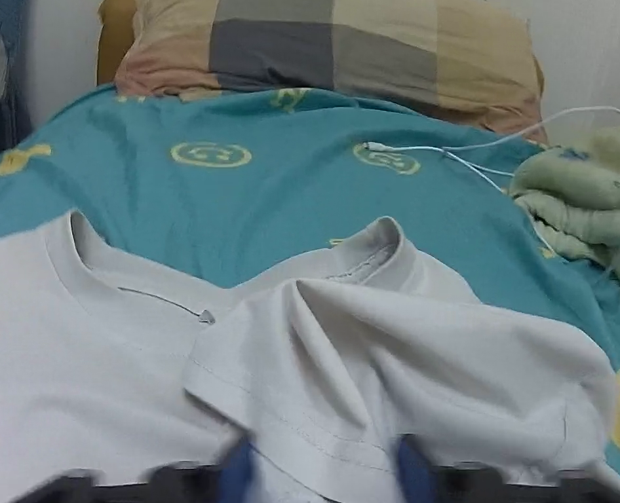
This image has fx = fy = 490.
1. So how far away from us is the checked pillow at (x=323, y=29) in this picture?
65.7 cm.
2. From this vantage point, how far off is the bed at (x=257, y=186)?
The depth is 38.3 cm.
3. How far into the scene is point (x=259, y=357), counting from the camera?
Roughly 16.0 cm from the viewpoint.
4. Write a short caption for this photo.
A white T-shirt lies on a bed with a teal patterned sheet and a checked pillow.
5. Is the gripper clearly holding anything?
No, its blurry fingers are over or near the white shirt, but no clear grip on it can be seen.
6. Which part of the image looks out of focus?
The gripper at the bottom edge
